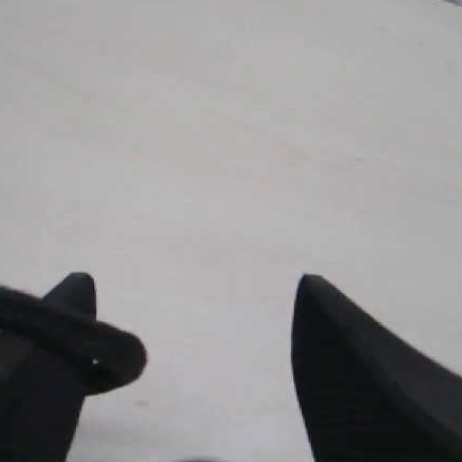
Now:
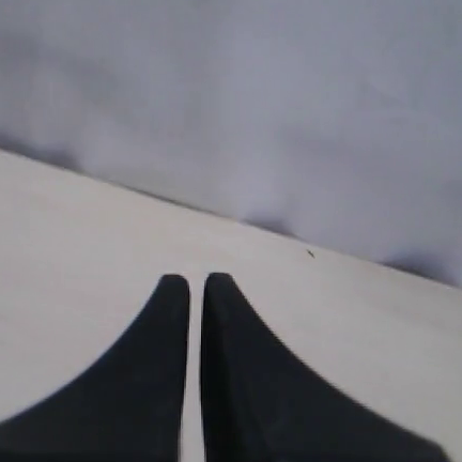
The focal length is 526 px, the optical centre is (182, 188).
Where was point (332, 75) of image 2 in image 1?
out of view
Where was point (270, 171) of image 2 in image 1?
out of view
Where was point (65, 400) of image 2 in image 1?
on the gripper
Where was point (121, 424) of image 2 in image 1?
on the gripper
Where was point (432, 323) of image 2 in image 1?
out of view
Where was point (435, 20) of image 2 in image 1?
out of view
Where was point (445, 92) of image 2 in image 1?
out of view
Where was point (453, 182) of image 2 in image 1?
out of view
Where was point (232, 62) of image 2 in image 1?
out of view
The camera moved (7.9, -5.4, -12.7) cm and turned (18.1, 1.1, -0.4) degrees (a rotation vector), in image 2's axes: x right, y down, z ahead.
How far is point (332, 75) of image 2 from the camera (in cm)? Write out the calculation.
In image 1: out of view, so can't triangulate
Estimated depth ≈ 42.5 cm
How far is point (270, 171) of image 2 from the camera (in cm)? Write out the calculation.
In image 1: out of view, so can't triangulate
Estimated depth ≈ 49.9 cm
